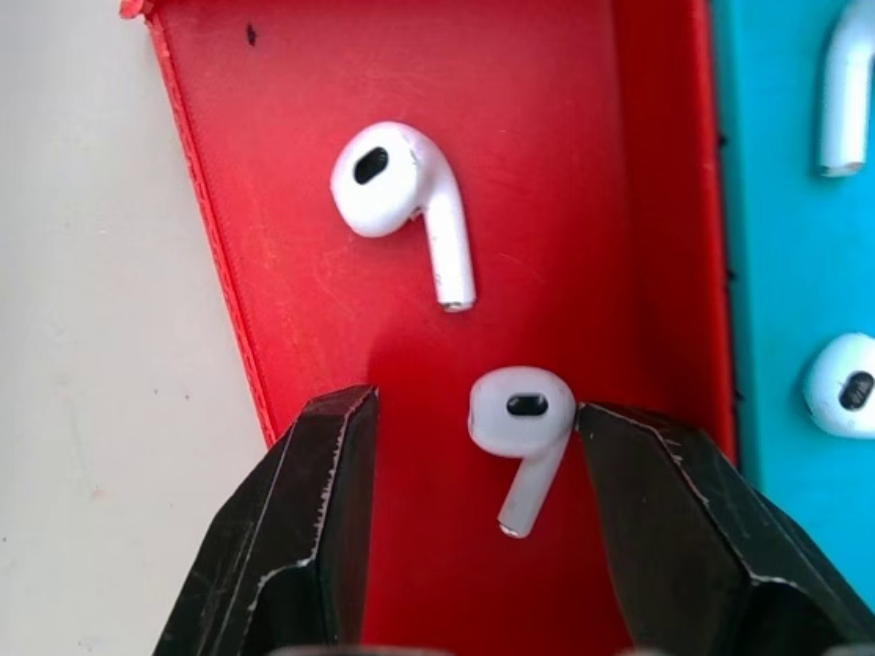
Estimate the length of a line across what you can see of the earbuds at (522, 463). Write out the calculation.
Physical size ≈ 2.9 cm
Edges: (522, 366), (522, 537)
Apparent size = 537 - 366 = 171 px
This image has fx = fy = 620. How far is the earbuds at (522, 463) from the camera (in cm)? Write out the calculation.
Distance = focal length × physical size / apparent size = 620 × 2.9 / 171 = 10.5 cm
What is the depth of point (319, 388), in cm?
10.7
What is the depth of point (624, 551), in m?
0.086
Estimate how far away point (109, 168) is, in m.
0.099
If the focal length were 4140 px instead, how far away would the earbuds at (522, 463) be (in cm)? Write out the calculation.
Distance = focal length × physical size / apparent size = 4140 × 2.9 / 171 = 70.2 cm
